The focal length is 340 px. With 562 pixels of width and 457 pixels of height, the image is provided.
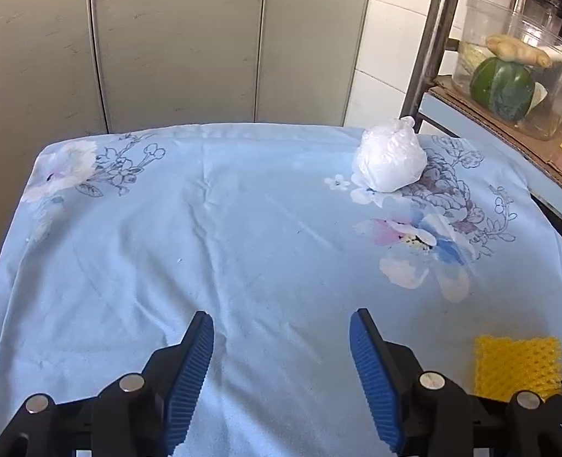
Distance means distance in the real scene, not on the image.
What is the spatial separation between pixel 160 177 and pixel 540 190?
45.1 cm

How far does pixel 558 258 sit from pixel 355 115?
3.101 ft

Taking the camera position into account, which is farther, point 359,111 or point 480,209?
point 359,111

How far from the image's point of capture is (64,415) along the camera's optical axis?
6.5cm

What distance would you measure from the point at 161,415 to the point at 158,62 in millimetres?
732

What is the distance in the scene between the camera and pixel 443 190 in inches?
12.09

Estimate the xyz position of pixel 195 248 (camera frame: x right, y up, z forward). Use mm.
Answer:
(-59, -14, 226)

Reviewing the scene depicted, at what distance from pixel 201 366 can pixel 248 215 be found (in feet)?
0.531

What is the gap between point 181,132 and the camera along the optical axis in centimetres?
30.5

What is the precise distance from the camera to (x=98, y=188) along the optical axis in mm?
252

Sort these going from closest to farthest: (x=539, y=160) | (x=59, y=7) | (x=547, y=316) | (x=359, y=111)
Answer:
(x=547, y=316)
(x=539, y=160)
(x=59, y=7)
(x=359, y=111)

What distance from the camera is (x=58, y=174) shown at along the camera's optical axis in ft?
0.833

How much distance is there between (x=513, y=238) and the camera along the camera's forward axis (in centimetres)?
27.1

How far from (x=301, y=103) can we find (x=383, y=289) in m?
0.860

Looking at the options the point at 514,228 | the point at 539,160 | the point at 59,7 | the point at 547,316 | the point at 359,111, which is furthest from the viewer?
the point at 359,111

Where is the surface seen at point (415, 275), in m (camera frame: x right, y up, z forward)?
(0.097, -0.034, 0.229)

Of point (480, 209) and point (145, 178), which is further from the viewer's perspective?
point (480, 209)

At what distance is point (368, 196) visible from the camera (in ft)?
0.938

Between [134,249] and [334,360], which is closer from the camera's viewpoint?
[334,360]

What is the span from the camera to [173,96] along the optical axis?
70.9cm

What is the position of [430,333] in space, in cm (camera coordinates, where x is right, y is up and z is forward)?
(9.6, -6.8, 19.5)

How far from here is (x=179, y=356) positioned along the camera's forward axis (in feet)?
0.294

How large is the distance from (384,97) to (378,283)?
911 millimetres
